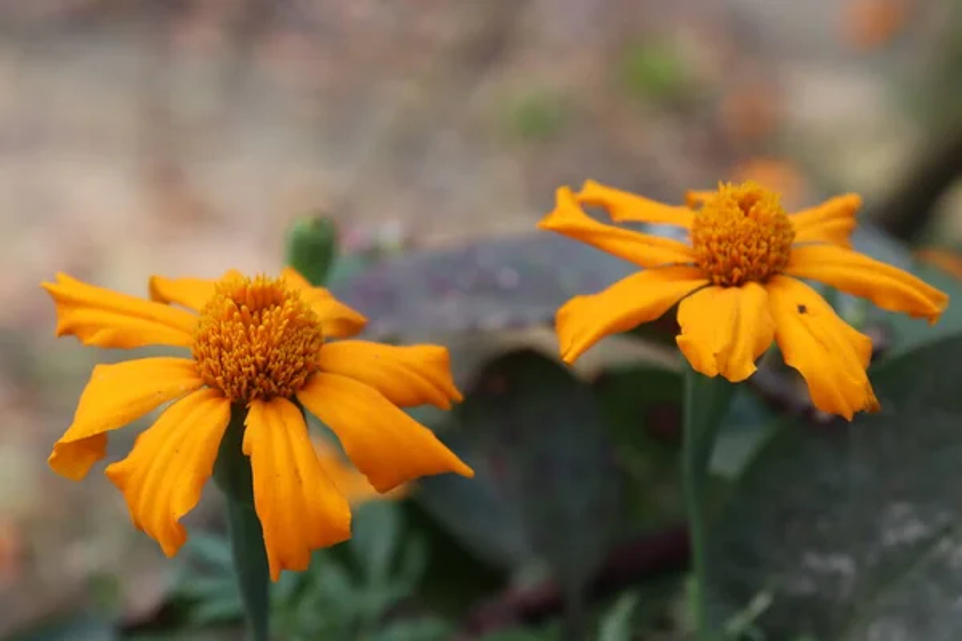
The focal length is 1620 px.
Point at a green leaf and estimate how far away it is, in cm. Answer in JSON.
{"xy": [549, 459], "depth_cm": 20.4}
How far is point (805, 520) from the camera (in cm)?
18.0
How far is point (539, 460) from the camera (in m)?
0.20
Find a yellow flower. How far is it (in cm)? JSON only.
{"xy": [255, 378], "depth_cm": 14.4}
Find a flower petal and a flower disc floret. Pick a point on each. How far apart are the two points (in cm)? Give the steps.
Flower petal: pixel (291, 487), depth ≈ 13.5 cm
Flower disc floret: pixel (257, 340), depth ≈ 14.4 cm
Difference across the image ≈ 1.3 cm
Depth difference = 14.4 − 13.5 = 0.9 cm
Straight-line distance = √(difference across the image² + depth difference²) = √(1.3² + 0.9²) = 1.6 cm
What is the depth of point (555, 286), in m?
0.20
